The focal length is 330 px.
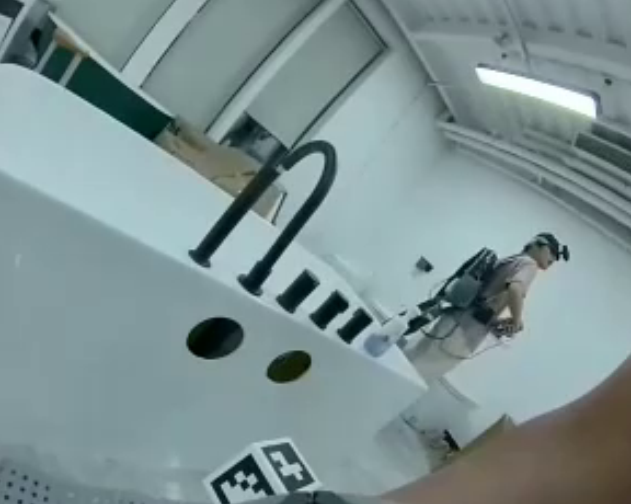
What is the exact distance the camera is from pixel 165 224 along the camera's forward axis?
56.1cm

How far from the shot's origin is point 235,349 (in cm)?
61.3

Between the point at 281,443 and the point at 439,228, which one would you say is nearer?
the point at 281,443

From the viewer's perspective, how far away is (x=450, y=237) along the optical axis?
372.6 centimetres

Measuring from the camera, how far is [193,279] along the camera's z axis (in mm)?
509

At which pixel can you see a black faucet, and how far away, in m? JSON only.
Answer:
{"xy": [233, 215], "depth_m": 0.518}

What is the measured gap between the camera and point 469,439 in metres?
2.430

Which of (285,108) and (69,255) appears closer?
(69,255)

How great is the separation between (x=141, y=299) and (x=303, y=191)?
11.764 ft

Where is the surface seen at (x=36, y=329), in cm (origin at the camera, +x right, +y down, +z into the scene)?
(-44.6, 9.9, 42.3)

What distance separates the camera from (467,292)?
1911 millimetres

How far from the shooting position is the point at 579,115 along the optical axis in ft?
8.198

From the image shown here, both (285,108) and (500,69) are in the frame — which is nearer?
(500,69)

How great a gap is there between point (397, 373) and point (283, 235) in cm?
56.9

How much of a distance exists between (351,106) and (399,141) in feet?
2.586

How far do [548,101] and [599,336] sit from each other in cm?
193.7

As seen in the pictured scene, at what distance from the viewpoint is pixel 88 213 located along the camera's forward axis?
40.2 cm

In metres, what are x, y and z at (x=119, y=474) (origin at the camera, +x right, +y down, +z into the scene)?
(-0.483, 0.511, 0.602)
